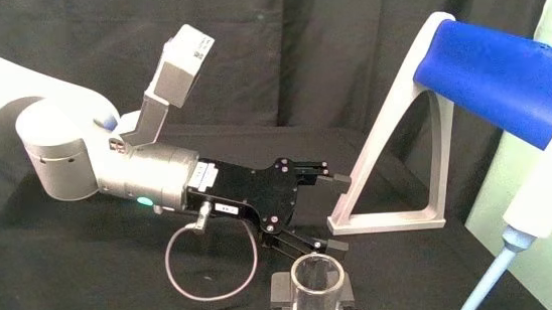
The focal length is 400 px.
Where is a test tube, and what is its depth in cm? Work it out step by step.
Pixel: (315, 274)
Opposite edges: (291, 308), (339, 308)
Span in the image = 339 - 291 = 48 px
Actual span ~ 1.6 cm
Distance from the camera = focal length * actual span / span in the image = 400 * 1.6 / 48 = 13.3 cm
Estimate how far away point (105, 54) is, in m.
0.732
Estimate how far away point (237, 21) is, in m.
0.719
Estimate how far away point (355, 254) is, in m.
0.483
